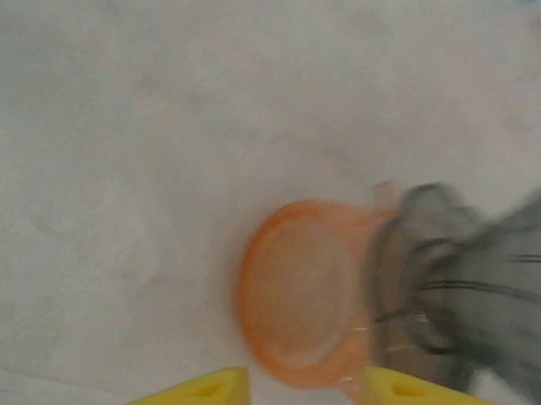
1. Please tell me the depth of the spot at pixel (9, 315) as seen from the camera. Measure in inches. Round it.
approximately 7 inches
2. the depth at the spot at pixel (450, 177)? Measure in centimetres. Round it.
approximately 37 centimetres
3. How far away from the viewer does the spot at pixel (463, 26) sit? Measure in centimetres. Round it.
approximately 41 centimetres
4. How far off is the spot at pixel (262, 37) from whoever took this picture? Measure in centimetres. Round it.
approximately 26 centimetres
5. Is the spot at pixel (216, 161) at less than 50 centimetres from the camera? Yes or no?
yes
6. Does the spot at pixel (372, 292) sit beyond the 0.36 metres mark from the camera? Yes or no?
no
